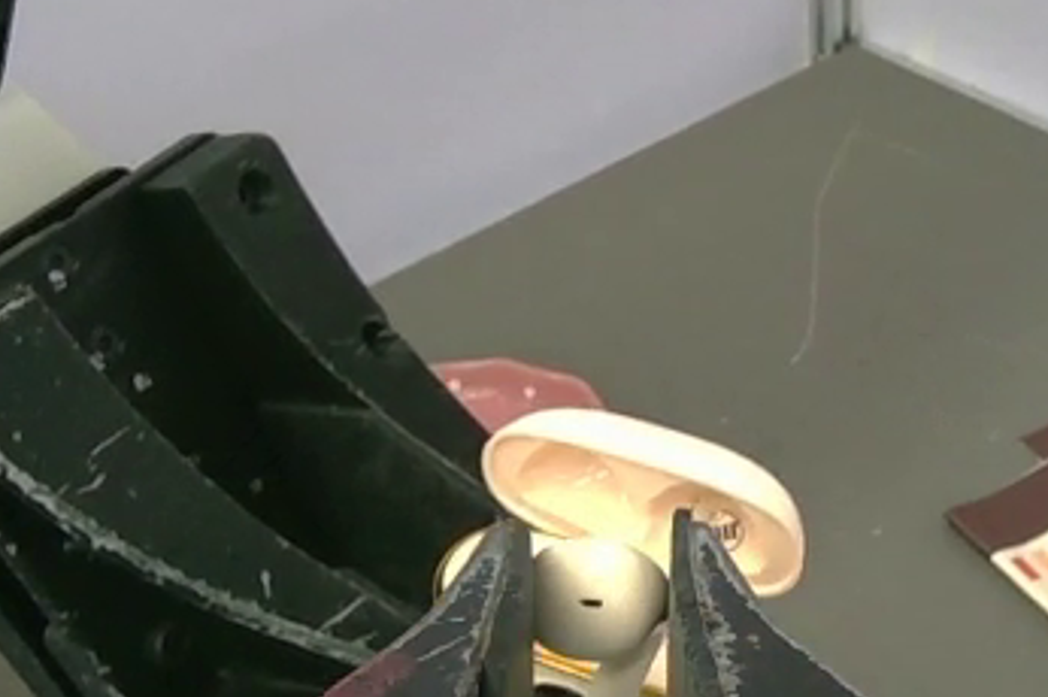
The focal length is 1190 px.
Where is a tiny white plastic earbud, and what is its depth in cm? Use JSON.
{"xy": [595, 586], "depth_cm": 14.4}
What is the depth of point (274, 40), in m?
0.677
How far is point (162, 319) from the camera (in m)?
0.196
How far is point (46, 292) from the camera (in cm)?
17.8
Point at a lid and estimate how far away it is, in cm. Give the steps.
Location: (583, 471)
Endpoints: (489, 445), (799, 538)
Span in the image = √((799 − 489)² + (538 − 445)²) = 324 px
Real span ≈ 5.1 cm
Depth = focal length × real span / span in the image = 1190 × 5.1 / 324 = 18.7 cm
